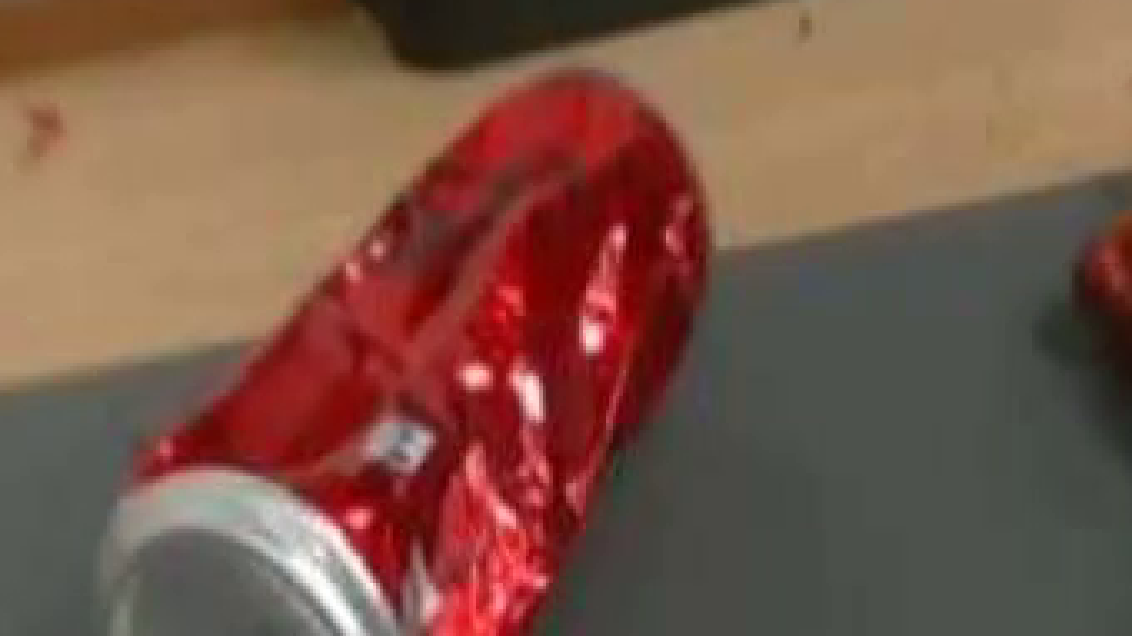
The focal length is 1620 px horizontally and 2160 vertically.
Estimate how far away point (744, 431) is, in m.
0.34
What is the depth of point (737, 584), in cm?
30.0
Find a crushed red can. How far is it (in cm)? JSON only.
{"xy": [344, 541], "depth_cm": 22.9}
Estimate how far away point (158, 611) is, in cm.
24.3
